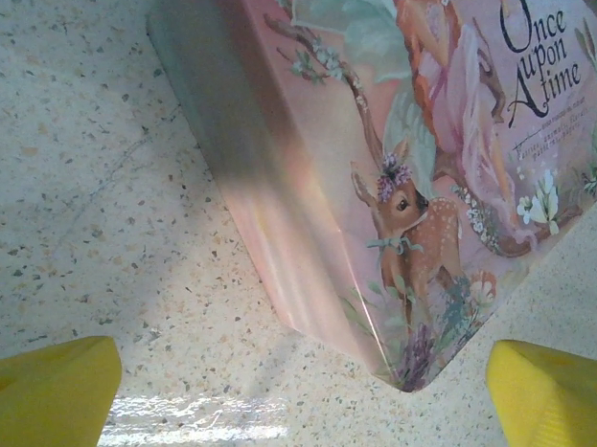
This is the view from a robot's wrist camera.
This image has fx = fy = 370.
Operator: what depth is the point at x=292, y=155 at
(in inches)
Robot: Roughly 4.4 inches from the viewpoint.
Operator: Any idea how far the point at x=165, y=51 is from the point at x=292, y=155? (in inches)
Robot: 3.5 inches or so.
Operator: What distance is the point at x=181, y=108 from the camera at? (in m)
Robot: 0.172 metres from the camera.
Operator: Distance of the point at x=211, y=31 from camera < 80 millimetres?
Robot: No.
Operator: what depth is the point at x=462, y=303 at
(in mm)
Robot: Somewhere near 147 millimetres.
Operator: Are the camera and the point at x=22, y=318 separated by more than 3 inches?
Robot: Yes.
